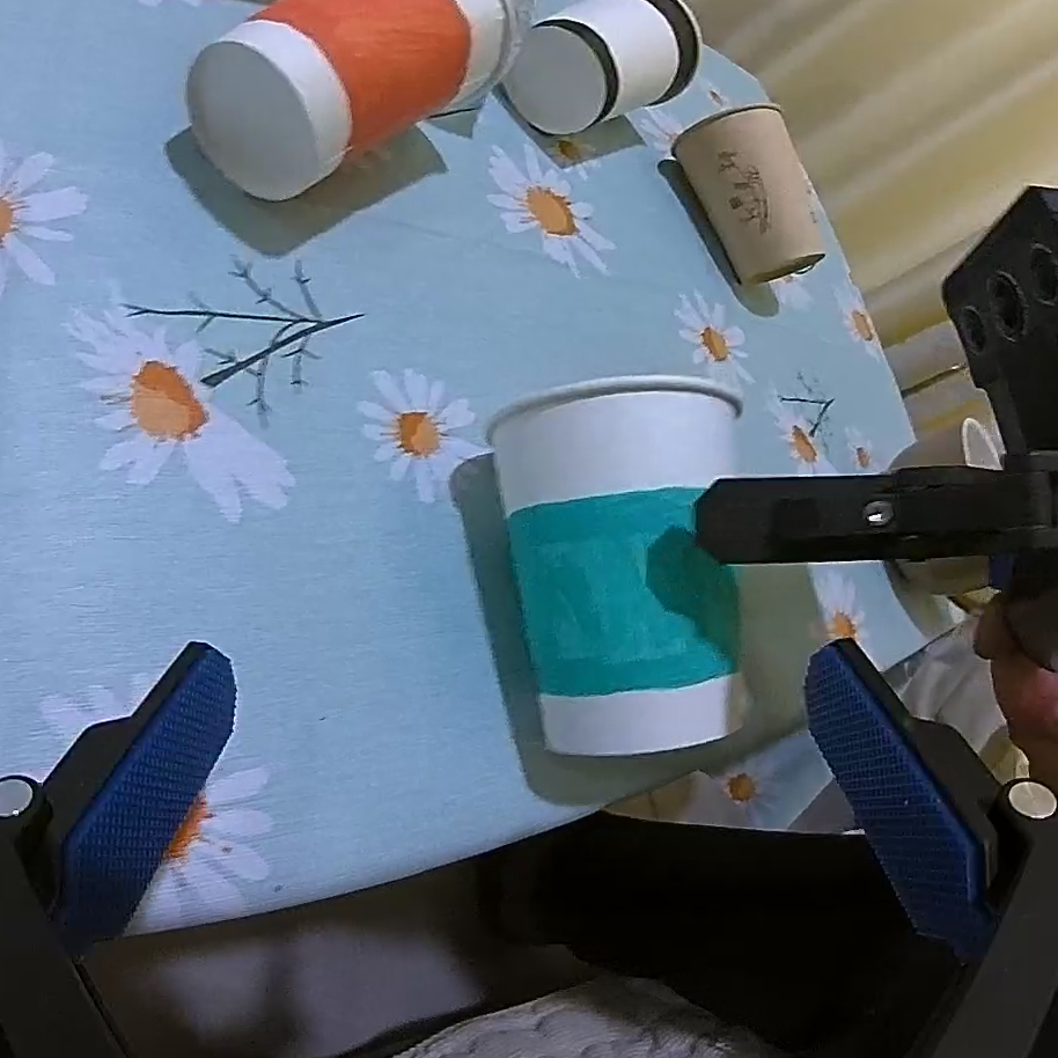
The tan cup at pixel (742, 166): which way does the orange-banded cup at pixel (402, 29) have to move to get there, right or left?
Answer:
Right.
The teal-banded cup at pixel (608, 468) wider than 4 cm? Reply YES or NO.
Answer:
YES.
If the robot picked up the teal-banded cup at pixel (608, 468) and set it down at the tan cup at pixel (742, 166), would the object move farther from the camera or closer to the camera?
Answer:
Farther.
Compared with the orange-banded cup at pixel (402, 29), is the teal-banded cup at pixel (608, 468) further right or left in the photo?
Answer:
Right.
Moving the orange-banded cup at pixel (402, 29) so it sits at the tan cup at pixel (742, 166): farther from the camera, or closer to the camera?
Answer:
Farther.
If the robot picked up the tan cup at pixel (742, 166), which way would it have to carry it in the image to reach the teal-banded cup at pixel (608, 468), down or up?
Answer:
Down.
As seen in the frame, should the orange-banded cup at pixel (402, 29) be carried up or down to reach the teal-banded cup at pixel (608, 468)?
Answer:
Down.
